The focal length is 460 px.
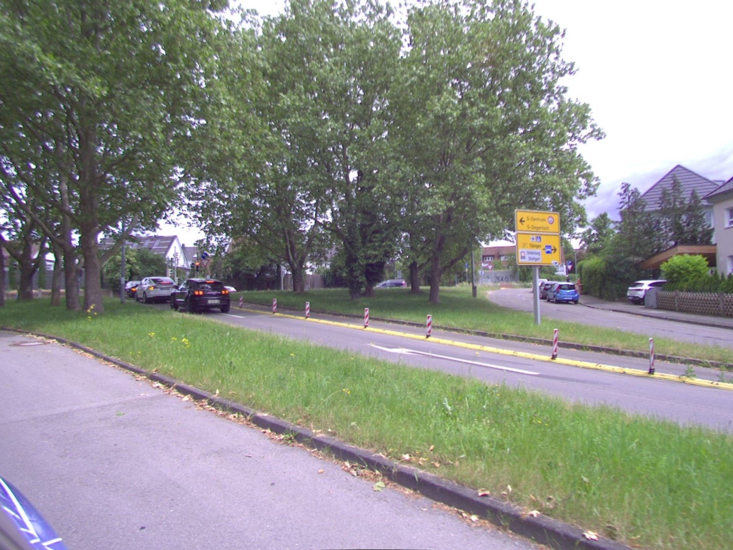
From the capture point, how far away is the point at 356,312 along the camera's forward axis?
69.9 ft

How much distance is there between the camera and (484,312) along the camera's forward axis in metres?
22.1

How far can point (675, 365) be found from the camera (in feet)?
31.8

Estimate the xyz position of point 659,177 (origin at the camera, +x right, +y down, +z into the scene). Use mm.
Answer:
(24598, -7948, 37696)

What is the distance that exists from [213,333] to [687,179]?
40072 millimetres

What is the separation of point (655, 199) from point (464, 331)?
30720 mm

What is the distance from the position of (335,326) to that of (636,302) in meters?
24.1

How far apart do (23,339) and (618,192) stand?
35815 millimetres

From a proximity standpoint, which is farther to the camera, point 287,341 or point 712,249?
point 712,249

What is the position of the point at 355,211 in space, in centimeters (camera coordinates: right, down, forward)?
(-62, -337, 2524)

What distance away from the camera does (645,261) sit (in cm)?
3193

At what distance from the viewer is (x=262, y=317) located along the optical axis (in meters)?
20.0

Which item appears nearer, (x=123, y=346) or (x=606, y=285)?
(x=123, y=346)

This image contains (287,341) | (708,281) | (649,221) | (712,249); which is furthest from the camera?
(649,221)

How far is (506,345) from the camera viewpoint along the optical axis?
1265 cm

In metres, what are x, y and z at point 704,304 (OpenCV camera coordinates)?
(17.08, 1.45, 22.66)

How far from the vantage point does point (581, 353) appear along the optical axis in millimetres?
11569

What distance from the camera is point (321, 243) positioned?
41.9 metres

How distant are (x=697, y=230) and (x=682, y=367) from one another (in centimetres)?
2765

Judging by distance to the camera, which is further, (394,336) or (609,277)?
(609,277)

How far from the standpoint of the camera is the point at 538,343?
13114 millimetres

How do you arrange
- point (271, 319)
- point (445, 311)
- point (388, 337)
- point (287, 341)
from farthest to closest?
1. point (445, 311)
2. point (271, 319)
3. point (388, 337)
4. point (287, 341)

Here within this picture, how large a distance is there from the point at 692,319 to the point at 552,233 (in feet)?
32.3
